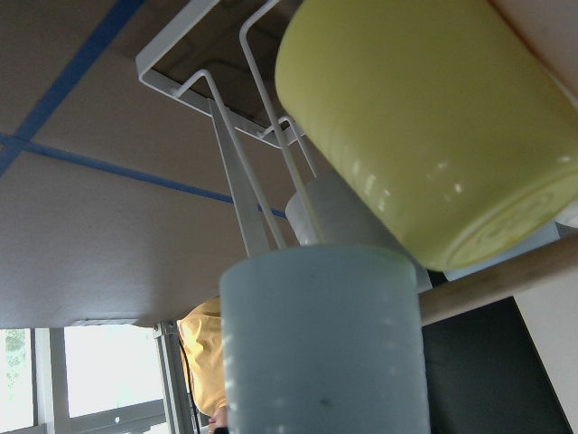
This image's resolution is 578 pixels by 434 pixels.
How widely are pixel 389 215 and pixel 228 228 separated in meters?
0.362

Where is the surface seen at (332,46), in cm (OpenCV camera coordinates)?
(1.3, -5.1, 12.5)

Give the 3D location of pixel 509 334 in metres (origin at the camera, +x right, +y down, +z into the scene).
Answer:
(0.271, 0.147, 0.515)

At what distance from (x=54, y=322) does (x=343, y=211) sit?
0.539m

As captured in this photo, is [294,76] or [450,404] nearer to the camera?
[294,76]

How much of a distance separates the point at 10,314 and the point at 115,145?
373 millimetres

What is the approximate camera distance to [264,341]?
0.117 meters

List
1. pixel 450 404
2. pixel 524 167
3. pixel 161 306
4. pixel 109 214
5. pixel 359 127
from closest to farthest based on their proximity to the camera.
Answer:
pixel 524 167, pixel 359 127, pixel 109 214, pixel 450 404, pixel 161 306

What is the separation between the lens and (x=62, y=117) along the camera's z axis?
255 mm

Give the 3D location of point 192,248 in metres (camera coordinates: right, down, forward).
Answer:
(-0.115, 0.039, 0.494)

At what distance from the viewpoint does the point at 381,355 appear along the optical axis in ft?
0.378

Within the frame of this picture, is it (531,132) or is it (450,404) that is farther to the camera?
(450,404)

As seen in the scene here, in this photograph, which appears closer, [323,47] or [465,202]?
[465,202]

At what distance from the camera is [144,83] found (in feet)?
0.757

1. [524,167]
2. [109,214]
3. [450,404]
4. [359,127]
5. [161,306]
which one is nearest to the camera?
[524,167]

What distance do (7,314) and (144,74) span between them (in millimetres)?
448

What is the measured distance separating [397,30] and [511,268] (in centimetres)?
9.9

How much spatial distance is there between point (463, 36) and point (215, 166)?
0.264 m

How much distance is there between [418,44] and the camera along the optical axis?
0.366ft

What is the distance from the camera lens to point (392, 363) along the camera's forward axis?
0.117 metres

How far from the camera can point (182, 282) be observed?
0.596 m

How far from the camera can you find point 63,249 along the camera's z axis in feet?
1.338

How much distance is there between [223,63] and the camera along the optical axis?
0.249 meters
